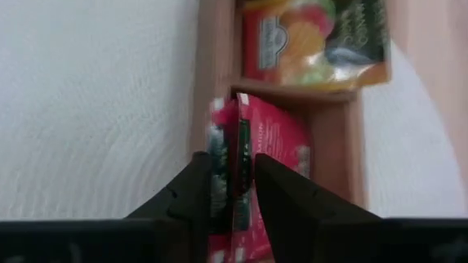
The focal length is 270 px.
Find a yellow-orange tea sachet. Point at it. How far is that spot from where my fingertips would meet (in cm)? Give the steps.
Where the fingertips would meet: pixel (233, 162), depth ≈ 10.9 cm
Yellow-orange tea sachet: pixel (314, 38), depth ≈ 13.3 cm
Ahead = object depth − fingertip depth = 13.3 − 10.9 = 2.4 cm
Right of the fingertips ≈ 4.3 cm
Down from the fingertips ≈ -5.8 cm
Total distance = √(ahead² + right² + down²) = √(2.4² + 4.3² + (-5.8)²) = 7.6 cm
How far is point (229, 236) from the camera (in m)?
0.096
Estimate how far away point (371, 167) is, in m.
0.185
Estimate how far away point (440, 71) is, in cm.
22.4
